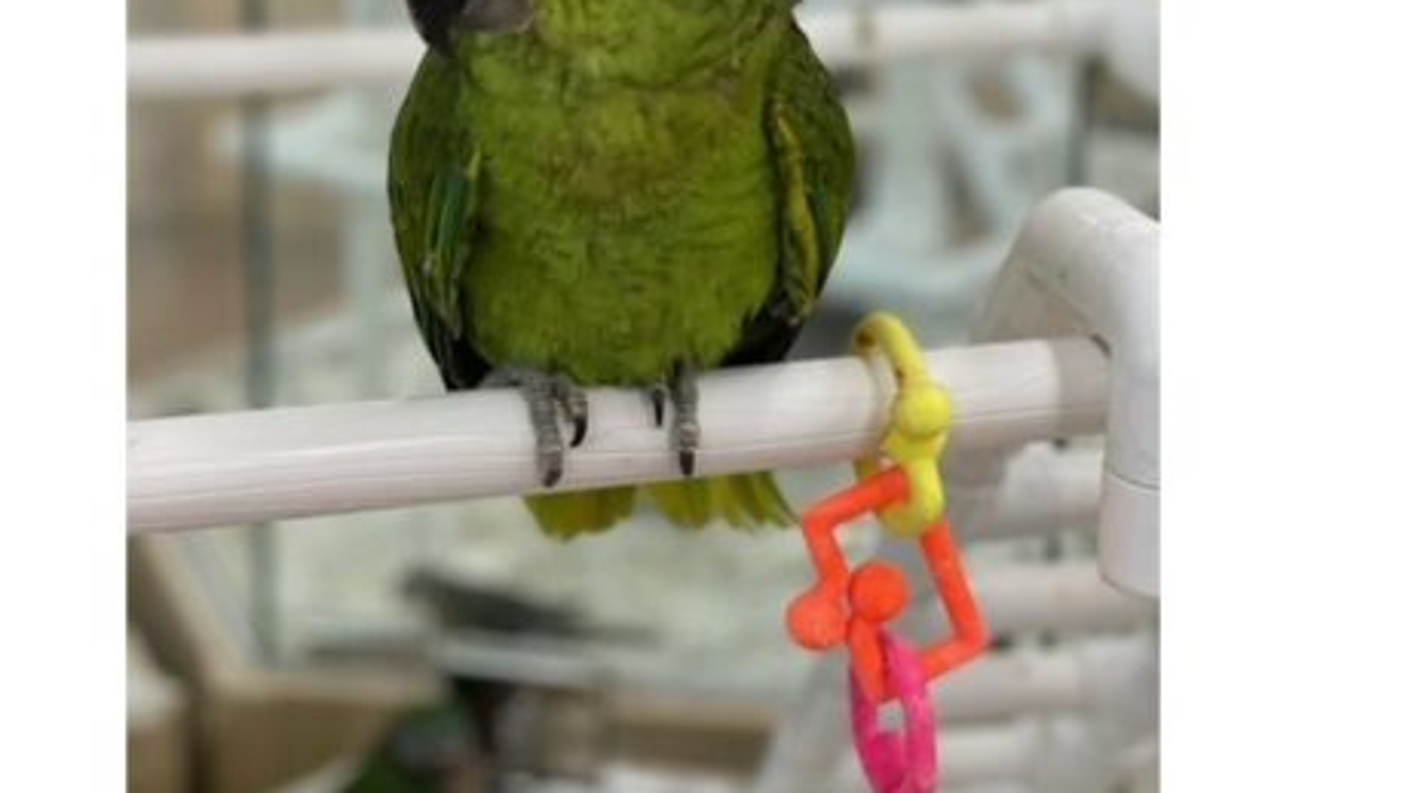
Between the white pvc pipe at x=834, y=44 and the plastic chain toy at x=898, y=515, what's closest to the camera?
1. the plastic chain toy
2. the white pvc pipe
1. the plastic chain toy
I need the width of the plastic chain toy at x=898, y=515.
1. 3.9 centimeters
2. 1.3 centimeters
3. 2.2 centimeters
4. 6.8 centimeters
1. 3.9 centimeters
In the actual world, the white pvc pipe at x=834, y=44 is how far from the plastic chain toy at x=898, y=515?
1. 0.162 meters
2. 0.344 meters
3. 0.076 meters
2. 0.344 meters
